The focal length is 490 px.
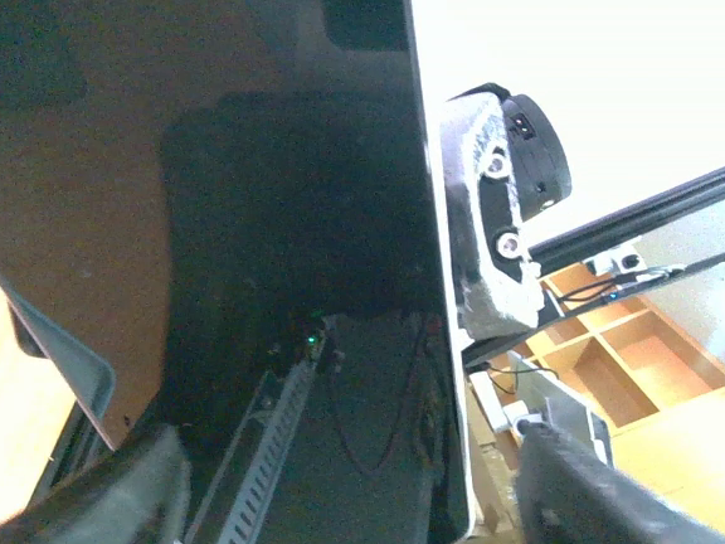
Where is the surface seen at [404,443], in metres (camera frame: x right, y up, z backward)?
(0.008, -0.031, -0.089)

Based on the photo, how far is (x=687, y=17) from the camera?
2.063 ft

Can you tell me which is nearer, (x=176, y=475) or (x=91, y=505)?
(x=91, y=505)

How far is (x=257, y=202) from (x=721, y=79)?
2.727 feet

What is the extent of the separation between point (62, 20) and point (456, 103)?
0.10m

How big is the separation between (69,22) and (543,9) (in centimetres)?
65.1

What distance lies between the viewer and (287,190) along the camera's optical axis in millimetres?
69

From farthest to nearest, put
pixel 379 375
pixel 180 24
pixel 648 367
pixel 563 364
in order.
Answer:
pixel 563 364
pixel 648 367
pixel 379 375
pixel 180 24

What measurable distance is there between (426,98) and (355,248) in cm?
2.3

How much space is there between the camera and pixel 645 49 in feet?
2.10

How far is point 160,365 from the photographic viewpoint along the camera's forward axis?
0.08 meters

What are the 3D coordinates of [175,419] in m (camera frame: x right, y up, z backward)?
(-0.033, -0.026, -0.086)

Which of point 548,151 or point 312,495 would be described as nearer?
point 312,495

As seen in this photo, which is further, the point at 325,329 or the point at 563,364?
the point at 563,364

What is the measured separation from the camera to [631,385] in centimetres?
358.7

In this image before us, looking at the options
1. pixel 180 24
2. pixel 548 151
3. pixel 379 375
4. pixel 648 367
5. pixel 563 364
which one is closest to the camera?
pixel 180 24

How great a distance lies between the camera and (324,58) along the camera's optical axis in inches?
2.44

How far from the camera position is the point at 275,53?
6.2 centimetres

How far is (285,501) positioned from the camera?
0.306 ft

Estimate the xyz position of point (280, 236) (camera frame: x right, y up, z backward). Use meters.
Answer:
(-0.012, 0.005, -0.072)

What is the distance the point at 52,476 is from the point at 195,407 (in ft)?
0.99

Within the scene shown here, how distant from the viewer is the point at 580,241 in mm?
763

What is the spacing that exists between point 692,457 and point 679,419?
27.0 cm
